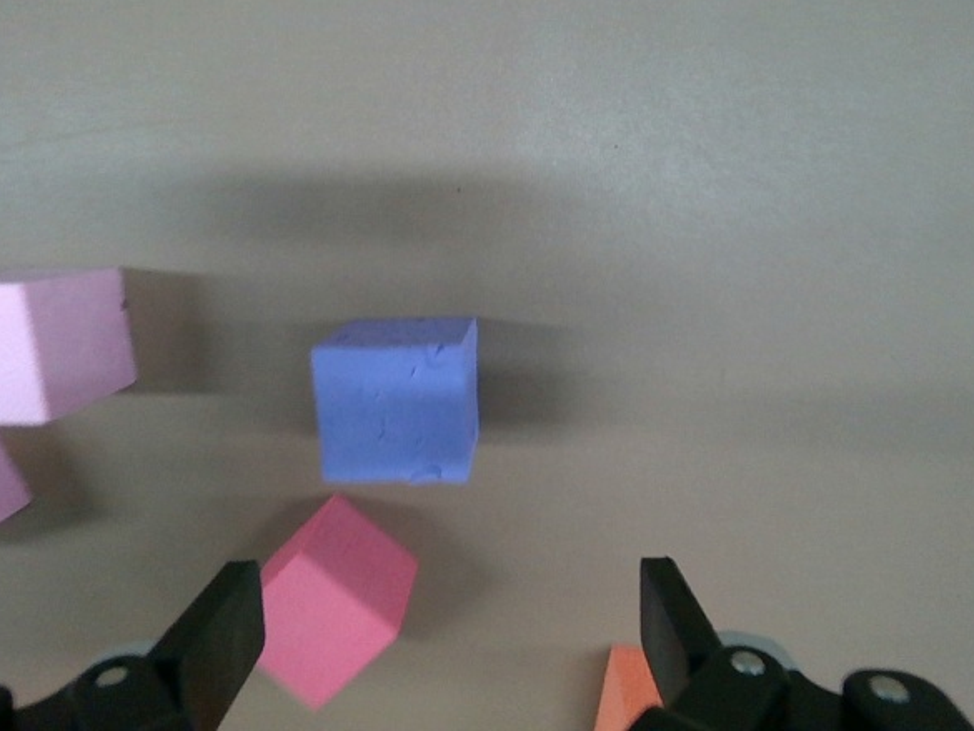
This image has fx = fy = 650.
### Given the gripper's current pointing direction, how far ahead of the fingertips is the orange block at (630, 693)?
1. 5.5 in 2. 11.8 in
1

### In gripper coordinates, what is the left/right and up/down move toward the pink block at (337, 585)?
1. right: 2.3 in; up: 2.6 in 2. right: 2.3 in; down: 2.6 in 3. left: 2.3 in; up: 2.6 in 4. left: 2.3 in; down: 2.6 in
4

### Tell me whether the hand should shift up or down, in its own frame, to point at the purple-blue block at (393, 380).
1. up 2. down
1

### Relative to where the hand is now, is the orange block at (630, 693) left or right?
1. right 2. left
1

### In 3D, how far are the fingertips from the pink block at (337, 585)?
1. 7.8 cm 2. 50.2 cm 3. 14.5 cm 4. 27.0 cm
3

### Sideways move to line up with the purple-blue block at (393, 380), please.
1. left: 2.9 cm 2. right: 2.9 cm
1

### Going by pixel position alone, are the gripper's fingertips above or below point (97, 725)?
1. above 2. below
1

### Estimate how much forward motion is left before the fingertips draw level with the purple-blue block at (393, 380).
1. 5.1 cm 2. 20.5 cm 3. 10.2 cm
3

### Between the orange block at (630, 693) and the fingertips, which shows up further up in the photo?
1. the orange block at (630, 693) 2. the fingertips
2

